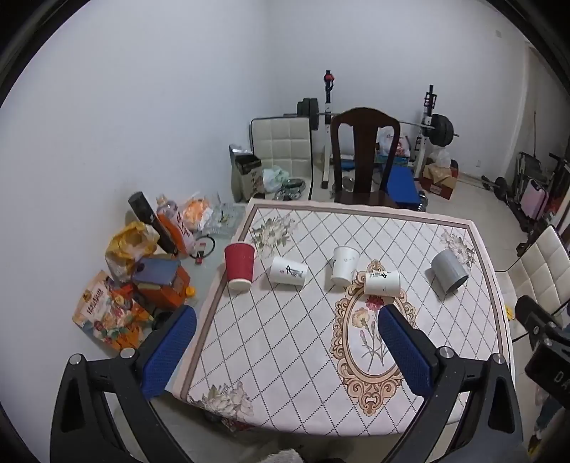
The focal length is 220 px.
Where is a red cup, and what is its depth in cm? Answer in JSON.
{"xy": [240, 254], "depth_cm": 58.8}
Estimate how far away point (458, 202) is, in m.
1.80
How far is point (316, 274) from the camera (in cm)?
60.0
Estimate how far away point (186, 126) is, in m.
0.74
